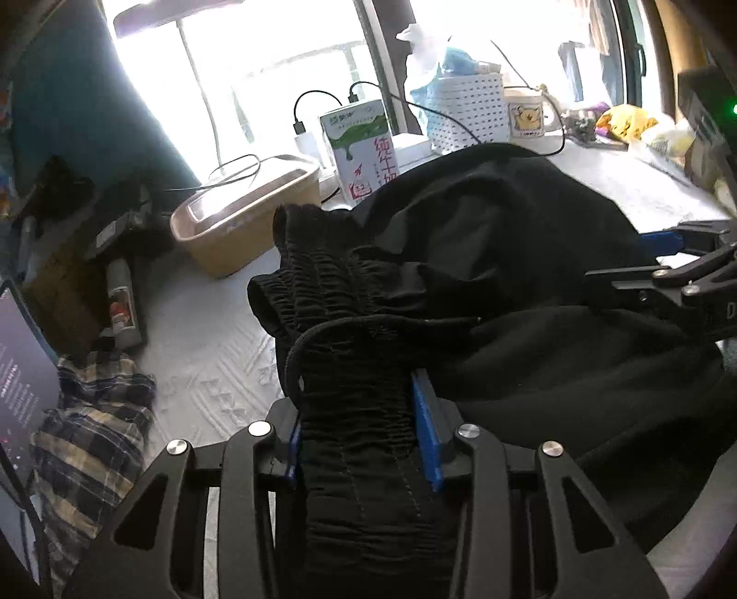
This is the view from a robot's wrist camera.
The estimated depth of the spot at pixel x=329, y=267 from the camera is 129 mm.
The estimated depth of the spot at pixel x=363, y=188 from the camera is 273 mm.
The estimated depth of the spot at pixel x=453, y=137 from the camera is 286 mm.
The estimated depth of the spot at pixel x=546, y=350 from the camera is 114 mm.
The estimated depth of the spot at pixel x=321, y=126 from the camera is 224 mm.
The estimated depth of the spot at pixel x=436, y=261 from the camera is 167 mm.
